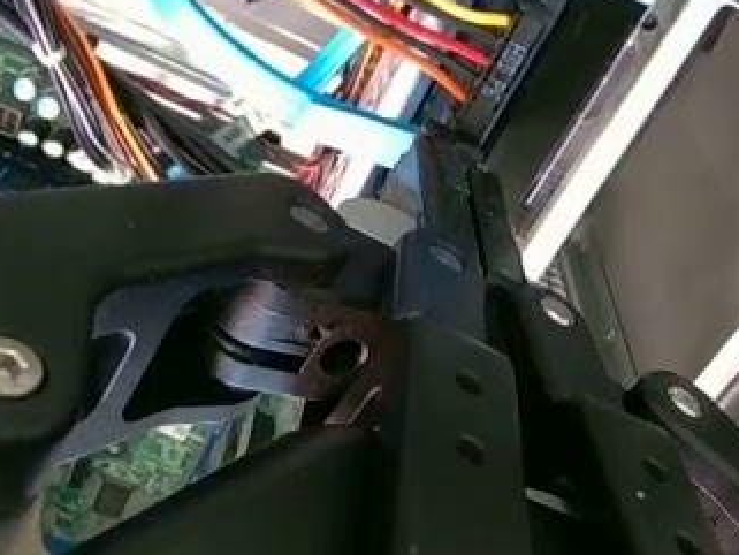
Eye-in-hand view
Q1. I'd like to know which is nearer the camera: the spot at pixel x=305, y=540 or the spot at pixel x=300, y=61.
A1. spot at pixel x=305, y=540

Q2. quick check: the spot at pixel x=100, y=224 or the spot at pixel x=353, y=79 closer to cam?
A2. spot at pixel x=100, y=224

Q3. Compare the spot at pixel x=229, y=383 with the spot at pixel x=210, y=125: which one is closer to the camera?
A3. spot at pixel x=229, y=383

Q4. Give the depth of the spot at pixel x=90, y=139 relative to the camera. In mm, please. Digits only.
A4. 271

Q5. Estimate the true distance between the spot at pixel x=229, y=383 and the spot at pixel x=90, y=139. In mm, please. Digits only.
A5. 179

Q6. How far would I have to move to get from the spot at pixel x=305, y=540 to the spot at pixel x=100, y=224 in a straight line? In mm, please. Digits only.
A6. 40

